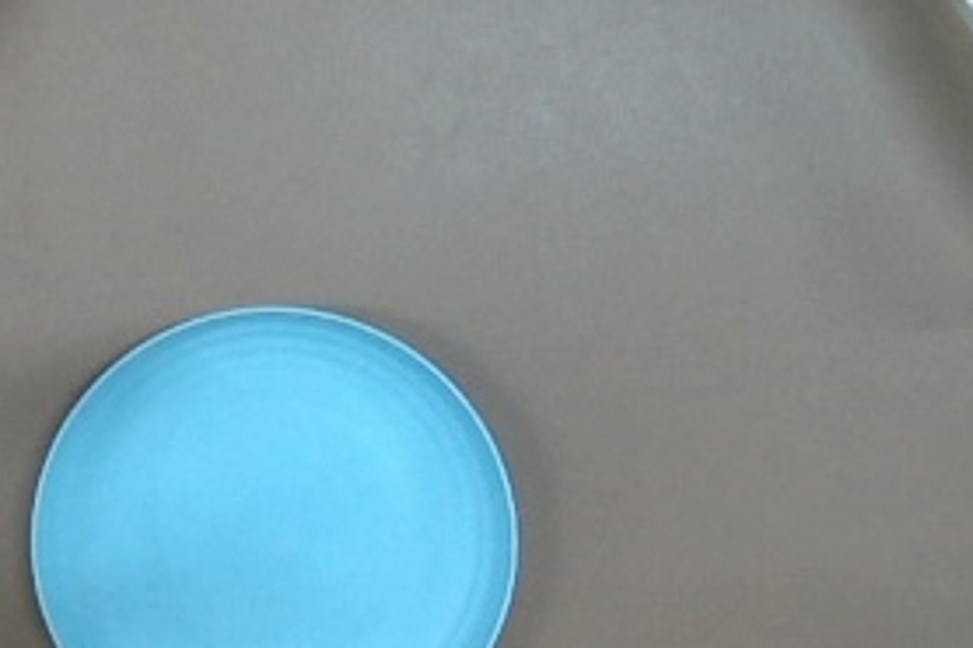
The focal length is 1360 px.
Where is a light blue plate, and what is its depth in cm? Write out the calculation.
Position in the image: (274, 541)
Endpoints: (29, 544), (519, 544)
Apparent size = 519 - 29 = 490 px
Real size ~ 20.8 cm
Depth = focal length * real size / apparent size = 1360 * 20.8 / 490 = 57.7 cm
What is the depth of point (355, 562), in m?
0.585
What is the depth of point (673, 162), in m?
0.561
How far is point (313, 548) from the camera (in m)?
0.584
